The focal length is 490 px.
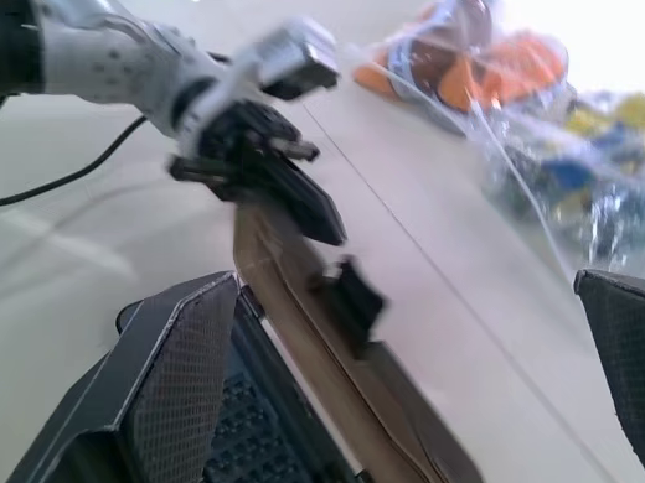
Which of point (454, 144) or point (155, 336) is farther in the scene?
point (454, 144)

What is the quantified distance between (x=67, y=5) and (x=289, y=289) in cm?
19.7

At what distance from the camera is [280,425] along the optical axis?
28.6 cm

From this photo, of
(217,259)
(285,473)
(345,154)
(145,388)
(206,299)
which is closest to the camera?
(145,388)

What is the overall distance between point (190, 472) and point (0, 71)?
261 millimetres

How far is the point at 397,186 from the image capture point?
1.599 feet

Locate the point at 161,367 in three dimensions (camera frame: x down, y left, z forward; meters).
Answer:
(0.017, 0.022, 0.066)

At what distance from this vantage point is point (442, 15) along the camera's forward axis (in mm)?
610

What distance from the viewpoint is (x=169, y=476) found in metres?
0.066

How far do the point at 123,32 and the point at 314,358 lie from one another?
217 millimetres

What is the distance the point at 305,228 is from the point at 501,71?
41.6 cm

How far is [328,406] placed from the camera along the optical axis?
0.960 ft

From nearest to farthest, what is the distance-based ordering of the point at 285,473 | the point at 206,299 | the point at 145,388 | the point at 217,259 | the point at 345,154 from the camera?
1. the point at 145,388
2. the point at 206,299
3. the point at 285,473
4. the point at 217,259
5. the point at 345,154

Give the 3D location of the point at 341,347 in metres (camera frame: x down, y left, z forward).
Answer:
(0.059, -0.011, 0.268)

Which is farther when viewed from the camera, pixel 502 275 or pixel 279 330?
pixel 502 275

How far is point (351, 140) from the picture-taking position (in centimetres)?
52.4

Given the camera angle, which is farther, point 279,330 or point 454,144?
point 454,144

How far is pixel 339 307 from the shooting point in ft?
0.861

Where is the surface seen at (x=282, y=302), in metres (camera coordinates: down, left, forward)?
(0.038, 0.025, 0.302)

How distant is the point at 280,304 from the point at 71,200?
0.190 meters

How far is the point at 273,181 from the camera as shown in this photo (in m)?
0.286

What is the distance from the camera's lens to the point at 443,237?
449 mm

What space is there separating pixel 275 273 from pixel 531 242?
0.283m
